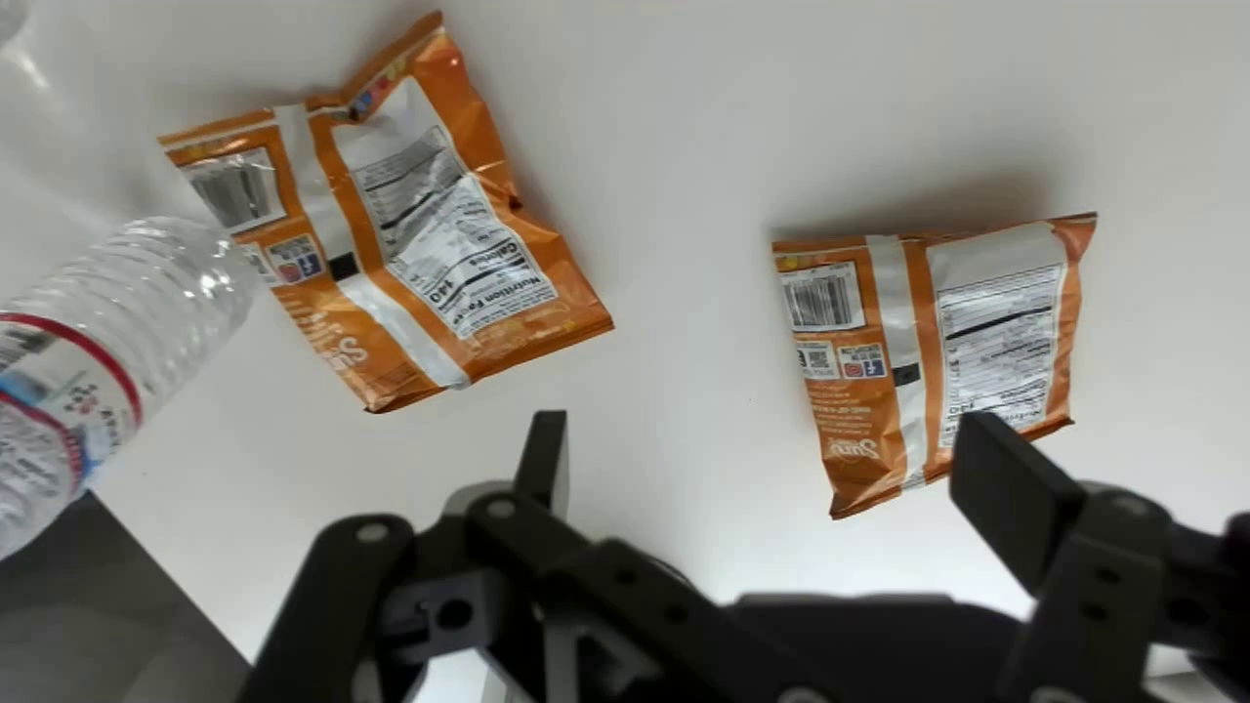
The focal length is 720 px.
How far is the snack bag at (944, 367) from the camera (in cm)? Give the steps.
True size ≈ 12.3 cm
Endpoints: (806, 380), (1068, 356)
Apparent size = √((1068 − 806)² + (380 − 356)²) = 263 px
Distance = focal length × true size / apparent size = 720 × 12.3 / 263 = 33.7 cm
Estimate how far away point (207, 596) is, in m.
0.487
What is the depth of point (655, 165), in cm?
32.1
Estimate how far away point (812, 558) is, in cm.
46.4
